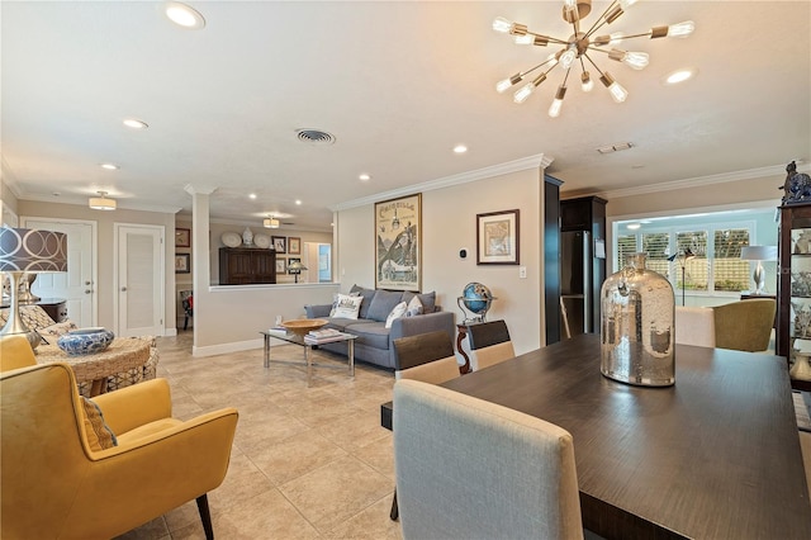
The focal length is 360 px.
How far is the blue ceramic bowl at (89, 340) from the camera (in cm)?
204.3
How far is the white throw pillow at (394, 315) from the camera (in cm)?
455.1
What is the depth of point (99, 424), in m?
1.311
